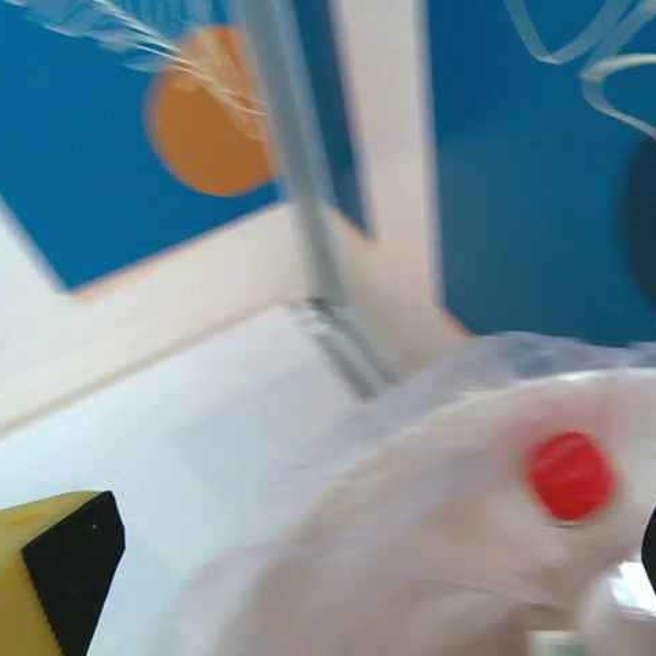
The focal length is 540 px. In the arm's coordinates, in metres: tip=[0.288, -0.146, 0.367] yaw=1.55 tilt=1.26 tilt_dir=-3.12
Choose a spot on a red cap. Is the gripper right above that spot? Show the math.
Red cap: pixel (570, 477)
Going straight down, the gripper lands: below the image
Gap right in the image ≈ 0.057 m
Gap up in the image ≈ 0.054 m
Image right, in the arm's axes = (cos(yaw), sin(yaw)) = (cos(1.55), sin(1.55)) = (0.021, 1.000)
Image up, in the arm's axes = (-sin(yaw), cos(yaw)) = (-1.000, 0.021)
Move = gap right · image right + gap up · image up = 0.057 · (0.021, 1.000) + 0.054 · (-1.000, 0.021) = (-0.053, 0.058) m
New position = tip + move = (0.288, -0.146) + (-0.053, 0.058) = (0.235, -0.088) m
Length of the move = √((-0.053)² + 0.058²) = 0.079 m
Lined up (within 0.02 m)? 0.079 ≥ 0.02, so no
